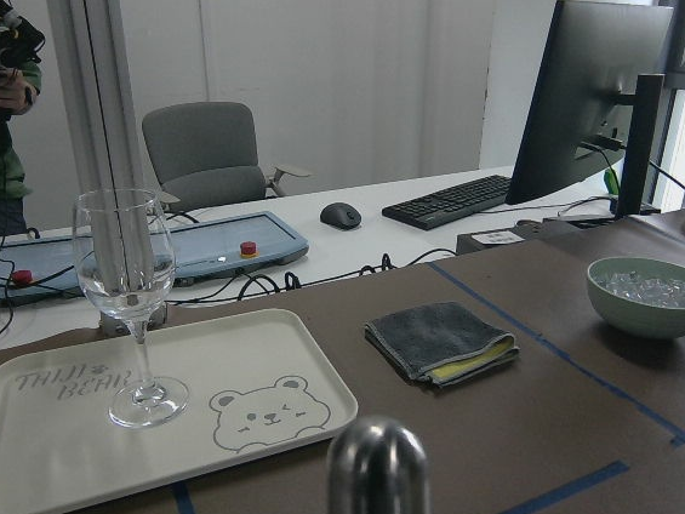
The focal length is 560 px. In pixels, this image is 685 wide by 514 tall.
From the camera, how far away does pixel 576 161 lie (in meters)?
1.05

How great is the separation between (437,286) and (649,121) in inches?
22.48

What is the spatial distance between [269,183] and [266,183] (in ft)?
0.09

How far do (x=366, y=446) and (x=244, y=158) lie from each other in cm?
221.0

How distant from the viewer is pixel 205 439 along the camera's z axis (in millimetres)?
472

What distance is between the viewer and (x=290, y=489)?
0.42m

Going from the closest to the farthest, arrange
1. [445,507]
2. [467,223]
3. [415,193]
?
1. [445,507]
2. [467,223]
3. [415,193]

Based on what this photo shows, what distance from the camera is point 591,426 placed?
19.32 inches

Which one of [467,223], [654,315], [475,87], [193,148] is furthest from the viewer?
[475,87]

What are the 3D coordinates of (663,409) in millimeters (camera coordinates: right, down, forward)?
(290, 138, 512)

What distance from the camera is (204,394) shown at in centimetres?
52.9

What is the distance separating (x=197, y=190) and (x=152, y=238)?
68.46 inches

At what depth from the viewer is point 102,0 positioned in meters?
0.51

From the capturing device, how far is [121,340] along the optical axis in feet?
1.96

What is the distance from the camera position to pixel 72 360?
0.58 metres

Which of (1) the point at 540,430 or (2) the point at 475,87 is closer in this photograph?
(1) the point at 540,430

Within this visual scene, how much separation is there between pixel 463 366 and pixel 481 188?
998mm

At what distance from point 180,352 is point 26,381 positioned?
146 millimetres

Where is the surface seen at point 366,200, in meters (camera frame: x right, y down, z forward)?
(0.062, -0.144, 1.437)

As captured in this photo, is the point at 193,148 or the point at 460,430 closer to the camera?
the point at 460,430

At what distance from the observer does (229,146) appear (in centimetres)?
222.1

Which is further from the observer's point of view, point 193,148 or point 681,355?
point 193,148

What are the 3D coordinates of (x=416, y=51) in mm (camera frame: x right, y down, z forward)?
(337, -939, 2574)
